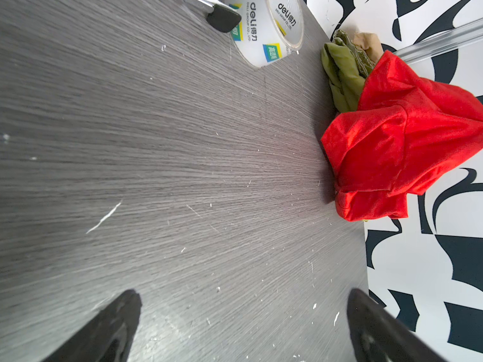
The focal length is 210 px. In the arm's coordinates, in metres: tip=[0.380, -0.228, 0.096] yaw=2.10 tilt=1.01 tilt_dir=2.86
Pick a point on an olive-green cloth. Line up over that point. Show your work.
Olive-green cloth: at (348, 66)
Spot straight below the gripper: (147, 276)
Error right in the image ≈ 0.329 m
Error up in the image ≈ 0.294 m
Image right, in the arm's axes = (cos(yaw), sin(yaw)) = (cos(2.10), sin(2.10)) = (-0.505, 0.863)
Image up, in the arm's axes = (-sin(yaw), cos(yaw)) = (-0.863, -0.505)
Move = error right * image right + error up * image up = 0.329 * (-0.505, 0.863) + 0.294 * (-0.863, -0.505) = (-0.420, 0.135) m
Goal = tip + move = (0.380, -0.228) + (-0.420, 0.135) = (-0.040, -0.093) m
Distance to move = sqrt((-0.420)^2 + 0.135^2) = 0.441 m
Lined up before moving (within 0.02 m)? 0.441 >= 0.02, so no
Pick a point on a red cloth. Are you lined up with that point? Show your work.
Red cloth: at (414, 129)
Spot straight below the gripper: (147, 276)
Error right in the image ≈ 0.330 m
Error up in the image ≈ 0.158 m
Image right, in the arm's axes = (cos(yaw), sin(yaw)) = (cos(2.10), sin(2.10)) = (-0.505, 0.863)
Image up, in the arm's axes = (-sin(yaw), cos(yaw)) = (-0.863, -0.505)
Move = error right * image right + error up * image up = 0.330 * (-0.505, 0.863) + 0.158 * (-0.863, -0.505) = (-0.303, 0.205) m
Goal = tip + move = (0.380, -0.228) + (-0.303, 0.205) = (0.077, -0.023) m
Distance to move = sqrt((-0.303)^2 + 0.205^2) = 0.366 m
Lined up (within 0.02 m)? 0.366 >= 0.02, so no
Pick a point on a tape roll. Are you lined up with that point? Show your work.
Tape roll: at (267, 34)
Spot straight below the gripper: (147, 276)
Error right in the image ≈ 0.089 m
Error up in the image ≈ 0.208 m
Image right, in the arm's axes = (cos(yaw), sin(yaw)) = (cos(2.10), sin(2.10)) = (-0.505, 0.863)
Image up, in the arm's axes = (-sin(yaw), cos(yaw)) = (-0.863, -0.505)
Move = error right * image right + error up * image up = 0.089 * (-0.505, 0.863) + 0.208 * (-0.863, -0.505) = (-0.224, -0.028) m
Goal = tip + move = (0.380, -0.228) + (-0.224, -0.028) = (0.156, -0.256) m
Distance to move = sqrt((-0.224)^2 + (-0.028)^2) = 0.226 m
Lined up (within 0.02 m)? 0.226 >= 0.02, so no
